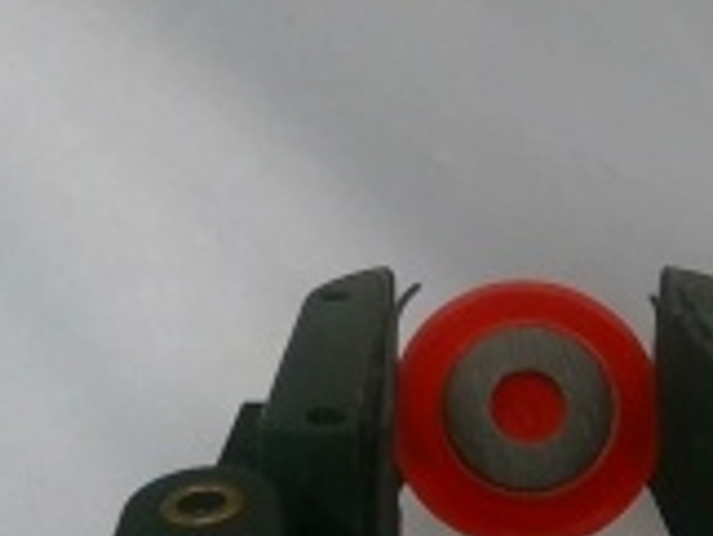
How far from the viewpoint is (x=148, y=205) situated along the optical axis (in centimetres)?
16.6

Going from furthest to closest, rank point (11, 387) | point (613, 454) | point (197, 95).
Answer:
point (197, 95) → point (11, 387) → point (613, 454)

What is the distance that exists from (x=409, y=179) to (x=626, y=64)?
0.045m

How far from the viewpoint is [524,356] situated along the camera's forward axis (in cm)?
9.2

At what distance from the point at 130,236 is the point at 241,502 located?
0.099m

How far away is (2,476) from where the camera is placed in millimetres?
142

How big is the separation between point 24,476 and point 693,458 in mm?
97

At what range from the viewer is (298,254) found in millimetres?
157

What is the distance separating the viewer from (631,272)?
0.147 meters

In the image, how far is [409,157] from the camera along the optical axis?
0.165 m

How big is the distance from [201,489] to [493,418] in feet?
0.105

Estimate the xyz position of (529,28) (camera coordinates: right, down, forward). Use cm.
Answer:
(3.2, -4.4, 17.8)

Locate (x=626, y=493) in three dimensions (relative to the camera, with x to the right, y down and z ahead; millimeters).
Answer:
(26, 22, 90)

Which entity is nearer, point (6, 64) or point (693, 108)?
point (693, 108)

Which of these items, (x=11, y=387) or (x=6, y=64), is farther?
(x=6, y=64)

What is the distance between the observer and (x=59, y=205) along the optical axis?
0.168 m

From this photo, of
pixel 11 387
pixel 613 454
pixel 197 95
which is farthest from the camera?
pixel 197 95

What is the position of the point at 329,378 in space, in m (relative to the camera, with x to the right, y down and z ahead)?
(-0.002, 0.009, 0.082)

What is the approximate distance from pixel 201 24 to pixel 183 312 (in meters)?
0.064

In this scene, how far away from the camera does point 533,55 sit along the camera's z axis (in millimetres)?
174

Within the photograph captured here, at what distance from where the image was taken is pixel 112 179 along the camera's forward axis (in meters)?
0.170

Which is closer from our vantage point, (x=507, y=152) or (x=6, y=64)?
(x=507, y=152)
